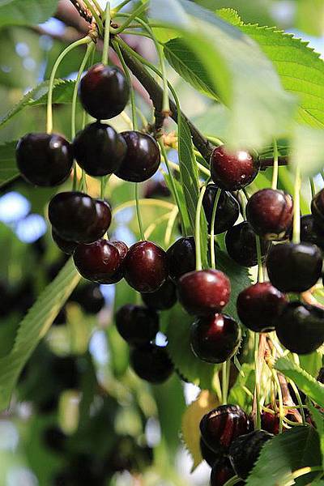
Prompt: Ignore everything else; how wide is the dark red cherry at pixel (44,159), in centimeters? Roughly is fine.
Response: 2cm

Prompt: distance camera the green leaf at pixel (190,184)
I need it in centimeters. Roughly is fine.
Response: 48cm

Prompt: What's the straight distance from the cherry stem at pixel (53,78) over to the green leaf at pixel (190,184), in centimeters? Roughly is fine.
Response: 7cm

